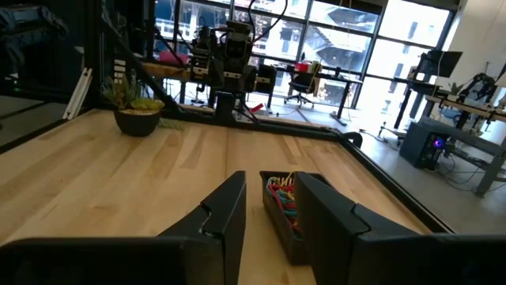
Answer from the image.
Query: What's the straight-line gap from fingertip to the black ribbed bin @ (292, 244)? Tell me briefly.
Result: Something like 219 mm.
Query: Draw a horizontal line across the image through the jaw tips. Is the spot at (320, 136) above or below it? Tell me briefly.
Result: The spot at (320, 136) appears above the jaw tips in the image.
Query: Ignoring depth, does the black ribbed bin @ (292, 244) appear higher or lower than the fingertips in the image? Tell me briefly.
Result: In the image, the black ribbed bin @ (292, 244) appears lower than the fingertips.
